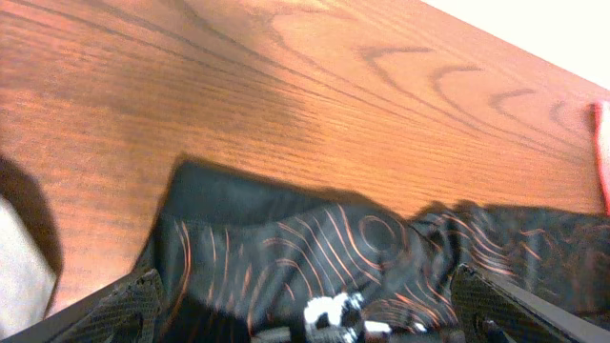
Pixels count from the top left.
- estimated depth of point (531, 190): 39.9 centimeters
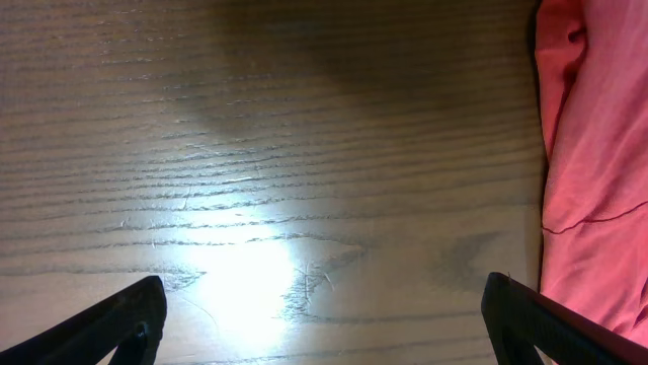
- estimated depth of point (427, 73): 15.2 centimeters
